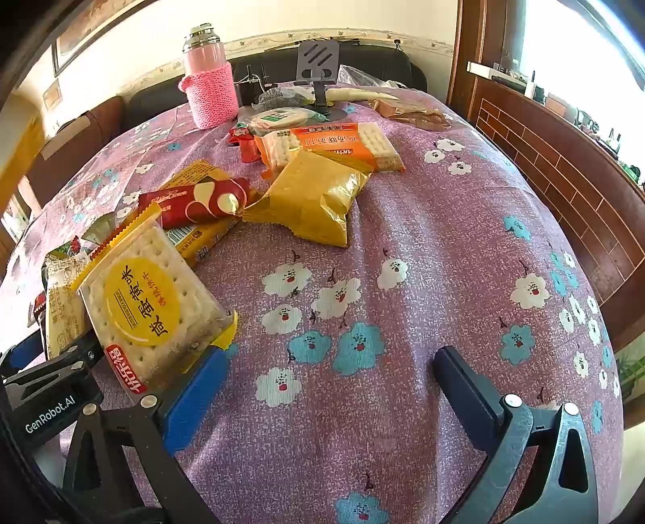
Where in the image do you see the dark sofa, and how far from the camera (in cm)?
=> <363, 65>, 95.2 cm
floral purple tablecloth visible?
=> yes
